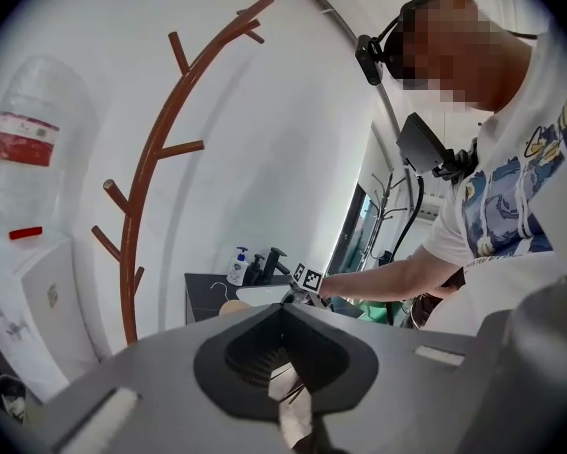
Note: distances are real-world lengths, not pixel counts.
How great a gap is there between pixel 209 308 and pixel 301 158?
80.3 cm

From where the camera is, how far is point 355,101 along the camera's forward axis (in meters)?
0.950

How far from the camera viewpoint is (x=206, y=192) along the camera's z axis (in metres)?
0.538

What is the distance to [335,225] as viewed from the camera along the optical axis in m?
1.159

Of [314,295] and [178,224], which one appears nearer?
[314,295]

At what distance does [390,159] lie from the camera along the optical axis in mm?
2047

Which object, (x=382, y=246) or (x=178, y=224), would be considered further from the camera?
(x=382, y=246)

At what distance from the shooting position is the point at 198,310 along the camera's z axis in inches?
15.35

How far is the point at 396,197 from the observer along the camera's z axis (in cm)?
250.4

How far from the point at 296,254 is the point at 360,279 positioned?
56.7 cm

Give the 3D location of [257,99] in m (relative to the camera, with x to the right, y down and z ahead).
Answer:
(-0.111, -0.558, 0.544)

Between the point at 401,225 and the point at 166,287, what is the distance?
4259 millimetres

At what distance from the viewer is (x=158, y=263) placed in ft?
1.563

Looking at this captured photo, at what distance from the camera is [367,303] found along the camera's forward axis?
1.618m

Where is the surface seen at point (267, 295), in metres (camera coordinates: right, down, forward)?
(-0.073, 0.312, 0.646)

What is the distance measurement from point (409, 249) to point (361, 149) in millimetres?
3379

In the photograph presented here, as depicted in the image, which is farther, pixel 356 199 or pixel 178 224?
pixel 356 199
